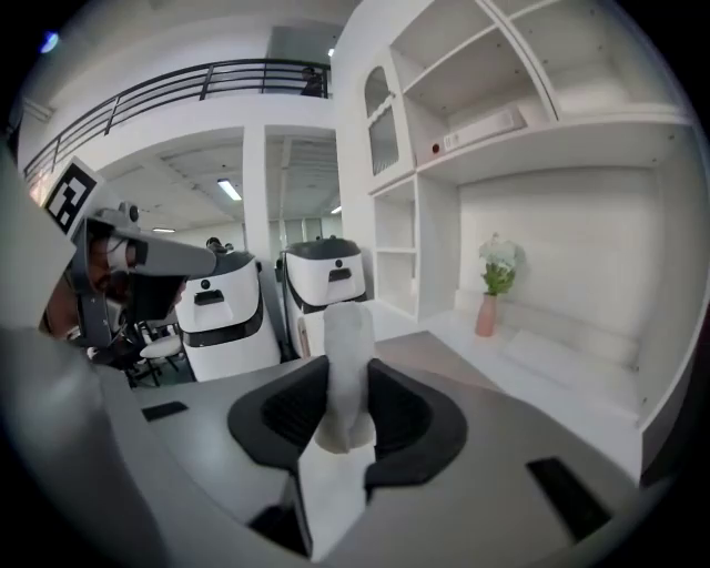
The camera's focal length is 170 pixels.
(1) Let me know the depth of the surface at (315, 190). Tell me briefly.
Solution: Depth: 417.0 cm.
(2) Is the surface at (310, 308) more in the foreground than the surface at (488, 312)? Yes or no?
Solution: No
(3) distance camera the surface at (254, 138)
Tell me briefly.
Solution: Around 125.1 cm.
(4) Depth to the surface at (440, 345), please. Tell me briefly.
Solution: 37.8 cm.
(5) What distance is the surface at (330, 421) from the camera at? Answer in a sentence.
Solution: It's about 9.4 cm away.
